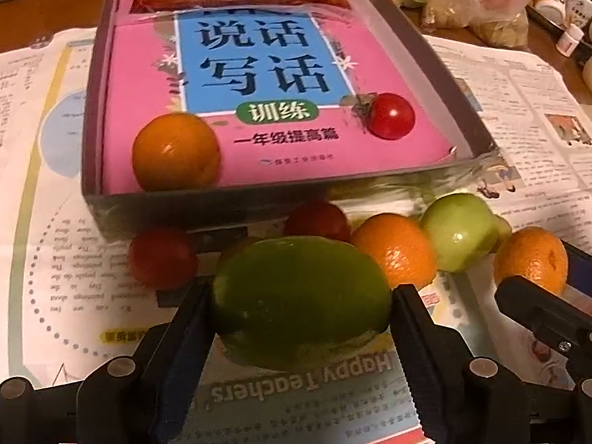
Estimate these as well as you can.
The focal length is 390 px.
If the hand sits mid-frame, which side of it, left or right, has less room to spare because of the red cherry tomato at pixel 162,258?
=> left
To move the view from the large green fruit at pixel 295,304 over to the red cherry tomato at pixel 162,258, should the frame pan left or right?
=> left
